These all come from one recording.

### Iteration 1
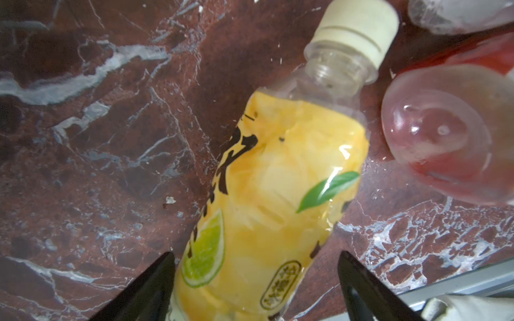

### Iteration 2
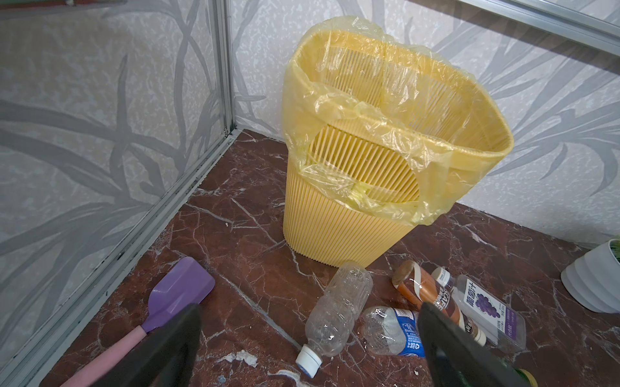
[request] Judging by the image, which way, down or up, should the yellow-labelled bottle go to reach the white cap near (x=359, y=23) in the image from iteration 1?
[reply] up
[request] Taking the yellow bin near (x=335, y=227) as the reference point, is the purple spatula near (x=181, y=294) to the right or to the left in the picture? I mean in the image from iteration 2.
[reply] left
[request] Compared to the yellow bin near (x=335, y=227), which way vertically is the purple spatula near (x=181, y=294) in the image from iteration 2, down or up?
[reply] down
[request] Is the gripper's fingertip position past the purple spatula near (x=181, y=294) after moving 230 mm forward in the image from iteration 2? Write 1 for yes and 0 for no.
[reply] 1
